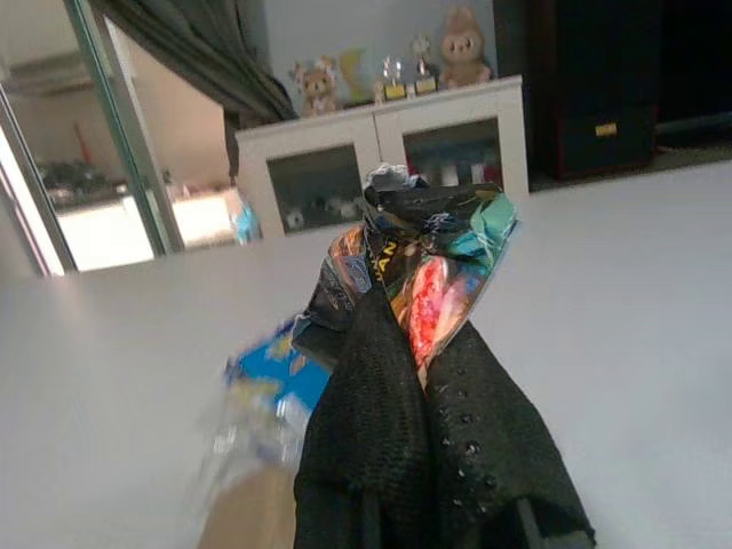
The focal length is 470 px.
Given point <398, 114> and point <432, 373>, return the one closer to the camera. point <432, 373>
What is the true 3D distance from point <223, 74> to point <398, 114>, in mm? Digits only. 543
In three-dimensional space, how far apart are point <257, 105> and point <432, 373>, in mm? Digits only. 1376
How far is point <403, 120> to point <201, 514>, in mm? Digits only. 990
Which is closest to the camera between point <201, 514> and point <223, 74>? point <201, 514>
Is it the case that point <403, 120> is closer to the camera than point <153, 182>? Yep.
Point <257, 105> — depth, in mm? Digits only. 1308
